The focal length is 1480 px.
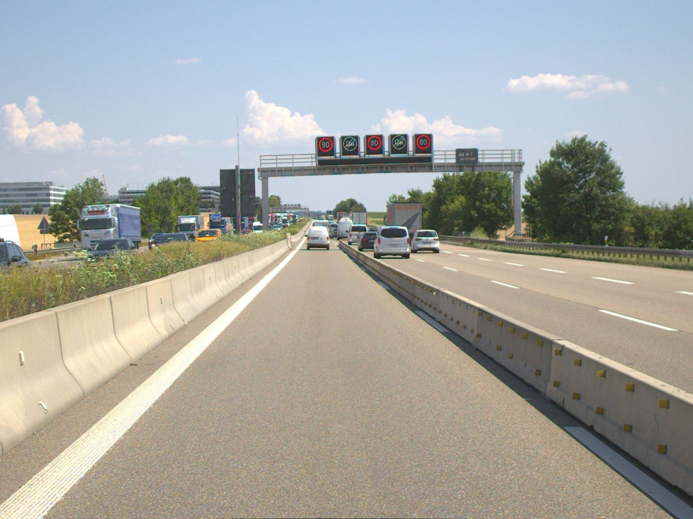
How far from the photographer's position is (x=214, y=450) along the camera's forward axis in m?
10.5

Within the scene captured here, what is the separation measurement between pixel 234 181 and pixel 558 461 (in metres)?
67.3

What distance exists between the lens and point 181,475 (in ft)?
30.6

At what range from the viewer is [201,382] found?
1508 centimetres

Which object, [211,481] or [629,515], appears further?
[211,481]

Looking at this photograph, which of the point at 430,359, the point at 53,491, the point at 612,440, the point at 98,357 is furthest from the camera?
the point at 430,359

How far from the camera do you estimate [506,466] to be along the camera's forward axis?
10.0 metres

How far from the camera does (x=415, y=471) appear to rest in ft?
31.6

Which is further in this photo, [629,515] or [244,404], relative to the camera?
[244,404]

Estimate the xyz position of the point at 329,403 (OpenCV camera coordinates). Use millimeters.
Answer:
(-148, 1282, 13289)

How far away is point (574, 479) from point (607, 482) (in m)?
0.21

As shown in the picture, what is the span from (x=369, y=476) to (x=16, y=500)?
2236mm

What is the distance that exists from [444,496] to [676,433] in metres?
1.48

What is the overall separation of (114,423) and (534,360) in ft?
17.0

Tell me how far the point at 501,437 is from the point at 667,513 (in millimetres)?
3119

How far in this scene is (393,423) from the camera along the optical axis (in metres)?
12.0

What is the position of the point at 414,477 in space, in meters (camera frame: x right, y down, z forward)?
(0.43, 1.37, 9.43)

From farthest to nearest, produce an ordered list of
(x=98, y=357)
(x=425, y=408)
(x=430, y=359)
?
(x=430, y=359), (x=98, y=357), (x=425, y=408)

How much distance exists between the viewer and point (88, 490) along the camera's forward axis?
28.9 ft

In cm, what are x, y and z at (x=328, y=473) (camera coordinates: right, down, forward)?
(-12, 135, 946)

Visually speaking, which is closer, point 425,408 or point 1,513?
point 1,513

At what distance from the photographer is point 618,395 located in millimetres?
10997

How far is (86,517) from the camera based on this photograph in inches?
313
